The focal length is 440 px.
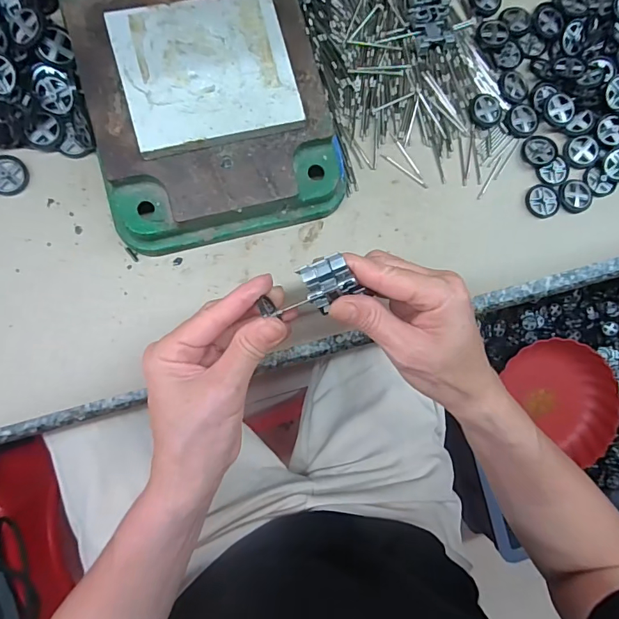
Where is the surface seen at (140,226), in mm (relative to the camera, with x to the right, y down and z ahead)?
(-112, -55, 288)

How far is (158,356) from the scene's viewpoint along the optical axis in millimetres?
247

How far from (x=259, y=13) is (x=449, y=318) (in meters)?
0.231

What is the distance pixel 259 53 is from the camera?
0.927ft

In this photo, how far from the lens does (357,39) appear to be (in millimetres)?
342

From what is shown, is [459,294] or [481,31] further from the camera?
[481,31]

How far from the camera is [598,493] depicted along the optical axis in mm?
316

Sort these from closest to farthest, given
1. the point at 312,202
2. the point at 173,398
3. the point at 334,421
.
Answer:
the point at 173,398, the point at 312,202, the point at 334,421

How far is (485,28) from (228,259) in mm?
281

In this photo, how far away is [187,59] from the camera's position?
0.276 metres

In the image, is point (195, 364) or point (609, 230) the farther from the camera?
point (609, 230)

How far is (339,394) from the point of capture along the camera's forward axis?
0.537 meters

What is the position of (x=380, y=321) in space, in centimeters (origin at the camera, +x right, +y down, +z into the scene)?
(4.1, 0.7, 25.2)

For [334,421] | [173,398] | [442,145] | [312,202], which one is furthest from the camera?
[334,421]

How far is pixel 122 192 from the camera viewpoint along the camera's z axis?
28.8 cm

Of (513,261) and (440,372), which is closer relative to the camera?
(440,372)

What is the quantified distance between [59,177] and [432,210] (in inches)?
10.97

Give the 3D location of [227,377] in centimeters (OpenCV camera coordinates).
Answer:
(-4.5, 3.8, 24.1)

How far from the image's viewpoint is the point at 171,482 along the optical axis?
239 millimetres

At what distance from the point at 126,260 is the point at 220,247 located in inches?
2.62

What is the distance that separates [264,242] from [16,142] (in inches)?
7.14

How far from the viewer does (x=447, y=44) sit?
0.351m

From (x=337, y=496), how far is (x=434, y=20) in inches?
16.99
